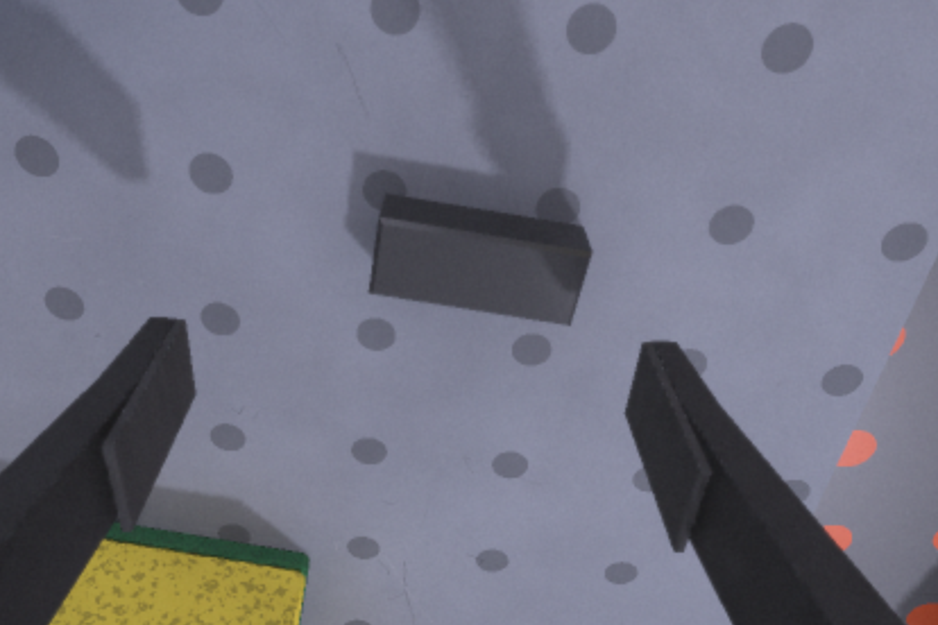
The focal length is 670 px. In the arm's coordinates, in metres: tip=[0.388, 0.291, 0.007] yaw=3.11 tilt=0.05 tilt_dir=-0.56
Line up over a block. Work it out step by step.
Block: at (479, 259)
Where the gripper would land: (422, 300)
Error right in the picture ≈ 0.012 m
Error up in the picture ≈ 0.012 m
Picture right, in the arm's axes = (cos(yaw), sin(yaw)) = (cos(3.11), sin(3.11)) = (-1.000, 0.032)
Picture up, in the arm's axes = (-sin(yaw), cos(yaw)) = (-0.032, -1.000)
Move = error right × picture right + error up × picture up = 0.012 × (-1.000, 0.032) + 0.012 × (-0.032, -1.000) = (-0.012, -0.012) m
New position = tip + move = (0.388, 0.291) + (-0.012, -0.012) = (0.376, 0.279) m
Length of the move = √((-0.012)² + (-0.012)²) = 0.017 m
Lined up to begin with (within 0.02 m)? 0.017 < 0.02, so yes
